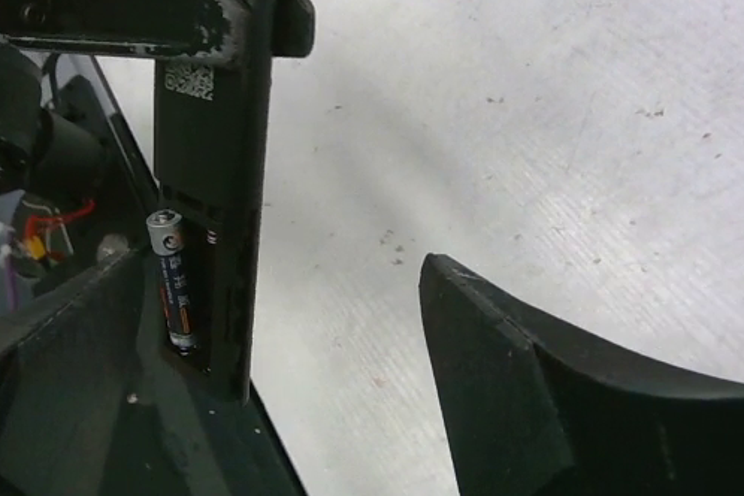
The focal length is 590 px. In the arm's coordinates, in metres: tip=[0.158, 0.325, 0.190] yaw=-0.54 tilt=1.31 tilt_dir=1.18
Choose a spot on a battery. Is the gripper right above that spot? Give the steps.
Battery: at (163, 223)
Going straight down, the gripper lands at: (460, 356)
Offset right in the picture ≈ -0.032 m
Offset up in the picture ≈ 0.014 m
Picture right, in the arm's axes = (cos(yaw), sin(yaw)) = (cos(-0.54), sin(-0.54)) = (0.858, -0.514)
Picture up, in the arm's axes = (-sin(yaw), cos(yaw)) = (0.514, 0.858)
Move = offset right · picture right + offset up · picture up = -0.032 · (0.858, -0.514) + 0.014 · (0.514, 0.858) = (-0.020, 0.028) m
Target = tip + move = (0.158, 0.325) + (-0.020, 0.028) = (0.138, 0.353) m
Length of the move = √((-0.020)² + 0.028²) = 0.034 m
Lined up (within 0.02 m)? 0.034 ≥ 0.02, so no
